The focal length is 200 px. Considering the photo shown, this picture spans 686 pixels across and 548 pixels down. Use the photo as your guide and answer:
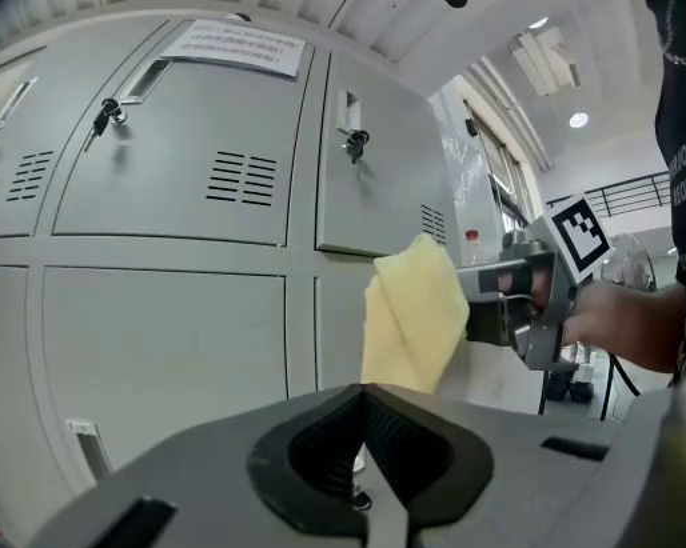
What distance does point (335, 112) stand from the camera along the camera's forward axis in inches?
9.91

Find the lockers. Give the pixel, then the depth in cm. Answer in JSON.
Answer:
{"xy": [183, 200], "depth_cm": 16.7}

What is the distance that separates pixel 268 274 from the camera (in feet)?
0.645

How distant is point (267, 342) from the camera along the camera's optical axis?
0.607 feet

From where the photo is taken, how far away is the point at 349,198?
0.239 metres

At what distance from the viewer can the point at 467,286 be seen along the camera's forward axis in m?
0.152

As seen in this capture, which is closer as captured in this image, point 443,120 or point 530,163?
point 443,120

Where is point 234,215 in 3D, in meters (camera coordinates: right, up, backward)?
(-0.109, 0.060, -0.189)

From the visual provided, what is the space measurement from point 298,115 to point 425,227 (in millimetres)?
251

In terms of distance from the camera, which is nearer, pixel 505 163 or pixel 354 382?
pixel 354 382

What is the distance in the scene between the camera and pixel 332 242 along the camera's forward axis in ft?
0.720

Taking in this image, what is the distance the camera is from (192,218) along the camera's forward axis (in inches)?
6.69

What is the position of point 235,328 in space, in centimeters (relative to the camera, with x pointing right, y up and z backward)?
(-10.1, -5.0, -17.4)

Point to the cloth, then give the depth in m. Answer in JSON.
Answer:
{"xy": [411, 315], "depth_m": 0.152}

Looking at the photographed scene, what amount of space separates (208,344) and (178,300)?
48 millimetres

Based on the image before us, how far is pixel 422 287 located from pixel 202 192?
22.7cm

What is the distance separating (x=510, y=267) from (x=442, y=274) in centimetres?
6.1

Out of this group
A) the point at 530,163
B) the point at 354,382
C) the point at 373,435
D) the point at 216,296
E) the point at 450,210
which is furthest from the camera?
the point at 530,163

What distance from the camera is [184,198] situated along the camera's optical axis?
0.168 metres
